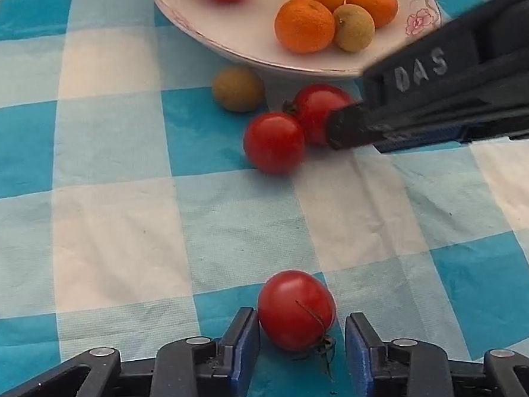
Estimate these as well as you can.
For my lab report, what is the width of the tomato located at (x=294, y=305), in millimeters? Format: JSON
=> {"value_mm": 28}
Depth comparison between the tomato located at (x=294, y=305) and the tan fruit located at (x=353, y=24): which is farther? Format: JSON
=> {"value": "tan fruit"}
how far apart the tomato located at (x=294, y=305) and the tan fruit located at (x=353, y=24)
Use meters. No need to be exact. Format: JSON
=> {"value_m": 0.17}
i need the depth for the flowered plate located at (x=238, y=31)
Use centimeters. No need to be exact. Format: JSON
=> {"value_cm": 24}
